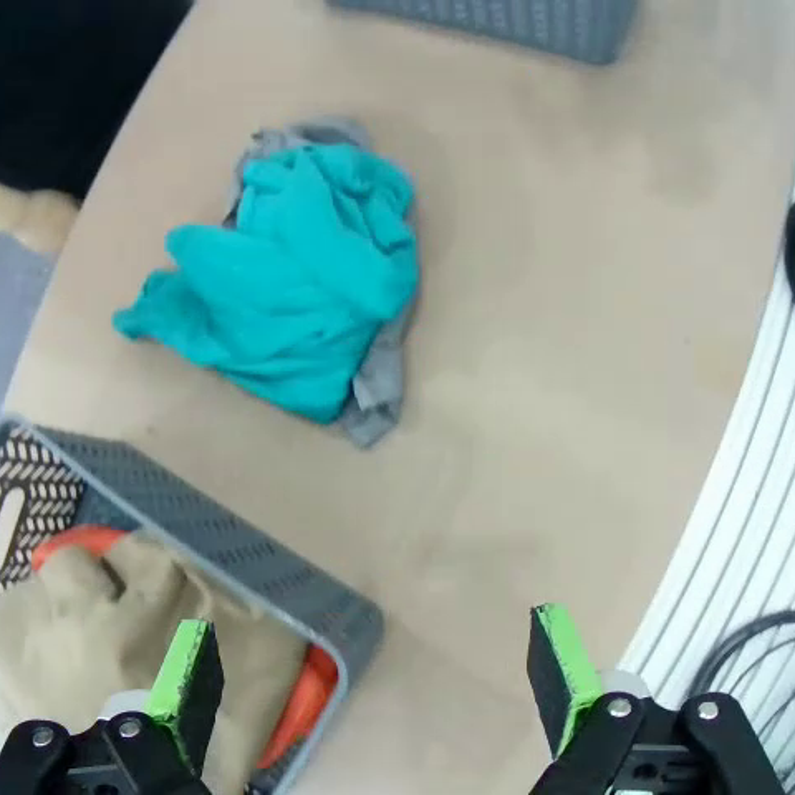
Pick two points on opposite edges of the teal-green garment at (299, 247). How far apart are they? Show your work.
Real size: about 18.4 cm
Endpoints: (222, 372), (360, 150)
Size in pixels = sqrt((360 - 222)^2 + (372 - 150)^2) = 261 px
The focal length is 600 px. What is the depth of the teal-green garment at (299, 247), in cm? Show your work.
Distance = focal length * real size / size in pixels = 600 * 18.4 / 261 = 42.3 cm
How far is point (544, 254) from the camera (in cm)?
40.8
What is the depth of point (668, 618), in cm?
49.2
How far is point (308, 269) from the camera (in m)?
0.386
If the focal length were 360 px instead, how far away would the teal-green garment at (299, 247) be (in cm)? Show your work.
Distance = focal length * real size / size in pixels = 360 * 18.4 / 261 = 25.4 cm
